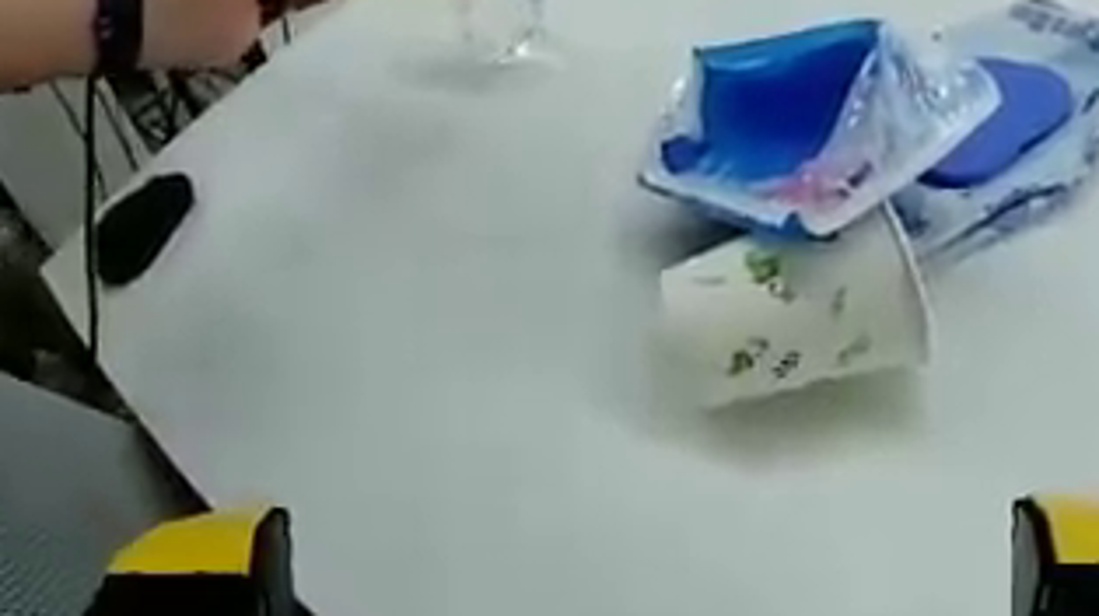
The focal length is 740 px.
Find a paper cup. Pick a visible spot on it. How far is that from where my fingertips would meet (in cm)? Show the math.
Where the fingertips would meet: pixel (707, 502), depth ≈ 12.8 cm
Paper cup: pixel (768, 316), depth ≈ 22.9 cm
Forward = object depth - fingertip depth = 22.9 - 12.8 = 10.1 cm
Right of the fingertips ≈ 2.7 cm
Down from the fingertips ≈ -1.9 cm
Straight-line distance = sqrt(forward^2 + right^2 + down^2) = sqrt(10.1^2 + 2.7^2 + (-1.9)^2) = 10.6 cm
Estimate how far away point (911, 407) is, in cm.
24.4
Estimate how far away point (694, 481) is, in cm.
24.3
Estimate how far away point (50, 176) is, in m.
1.34
